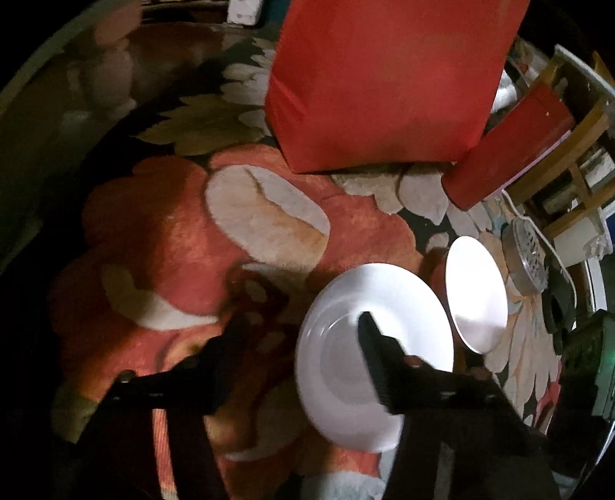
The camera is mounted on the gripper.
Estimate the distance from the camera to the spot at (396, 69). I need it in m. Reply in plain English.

0.108 meters or so.

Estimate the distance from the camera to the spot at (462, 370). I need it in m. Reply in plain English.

0.187 meters or so.

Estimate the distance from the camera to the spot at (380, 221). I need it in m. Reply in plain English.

0.220 meters or so.

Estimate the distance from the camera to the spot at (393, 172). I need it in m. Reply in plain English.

0.259 meters or so.

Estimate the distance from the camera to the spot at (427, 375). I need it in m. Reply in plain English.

0.070 meters or so.

